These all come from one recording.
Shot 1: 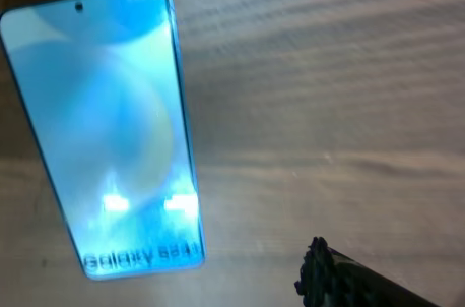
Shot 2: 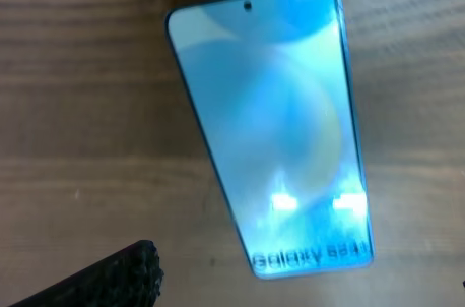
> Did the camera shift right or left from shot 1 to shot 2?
left
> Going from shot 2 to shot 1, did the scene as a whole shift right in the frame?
no
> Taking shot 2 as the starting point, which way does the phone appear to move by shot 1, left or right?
left
